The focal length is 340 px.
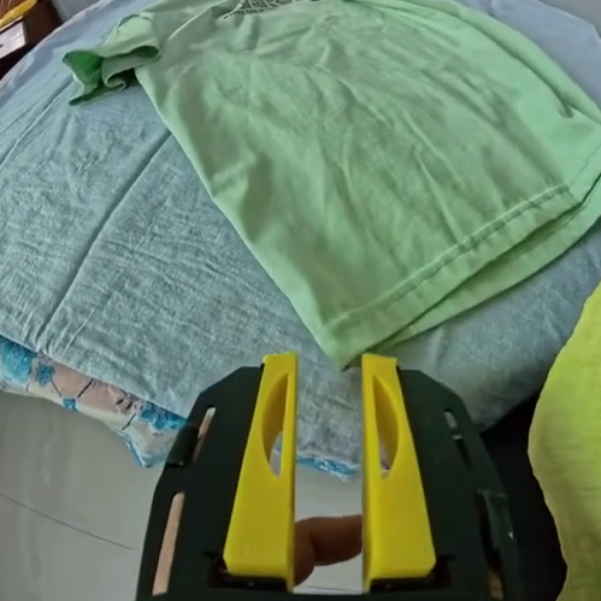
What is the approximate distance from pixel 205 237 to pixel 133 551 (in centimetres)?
176.2

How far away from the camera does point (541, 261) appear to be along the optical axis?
1.131 feet

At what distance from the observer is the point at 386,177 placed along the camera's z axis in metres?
0.397

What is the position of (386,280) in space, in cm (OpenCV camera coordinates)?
(8.7, -2.2, 34.2)

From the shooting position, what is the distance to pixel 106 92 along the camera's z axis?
56.5 cm

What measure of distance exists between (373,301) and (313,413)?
0.410 ft

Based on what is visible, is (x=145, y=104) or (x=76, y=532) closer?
(x=145, y=104)

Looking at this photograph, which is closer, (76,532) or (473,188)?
(473,188)

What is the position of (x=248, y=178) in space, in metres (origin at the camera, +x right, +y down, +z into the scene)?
(-0.064, -0.149, 0.408)

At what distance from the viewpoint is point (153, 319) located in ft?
1.150

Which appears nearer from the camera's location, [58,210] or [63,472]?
[58,210]

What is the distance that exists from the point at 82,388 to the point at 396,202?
412 millimetres

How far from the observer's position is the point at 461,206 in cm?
37.5

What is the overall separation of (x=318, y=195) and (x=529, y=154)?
0.322 m

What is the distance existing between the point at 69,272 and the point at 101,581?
1.887m

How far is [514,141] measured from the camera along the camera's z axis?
421 mm

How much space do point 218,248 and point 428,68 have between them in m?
0.485

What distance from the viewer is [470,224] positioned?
0.364m

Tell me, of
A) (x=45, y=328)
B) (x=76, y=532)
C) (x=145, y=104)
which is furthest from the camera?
(x=76, y=532)

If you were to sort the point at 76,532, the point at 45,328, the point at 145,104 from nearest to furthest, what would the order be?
1. the point at 45,328
2. the point at 145,104
3. the point at 76,532

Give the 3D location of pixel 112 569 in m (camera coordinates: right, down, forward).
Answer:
(-1.040, 1.335, 1.265)

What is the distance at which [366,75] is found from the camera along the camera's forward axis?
49.5 centimetres

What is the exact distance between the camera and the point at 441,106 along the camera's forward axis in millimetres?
454
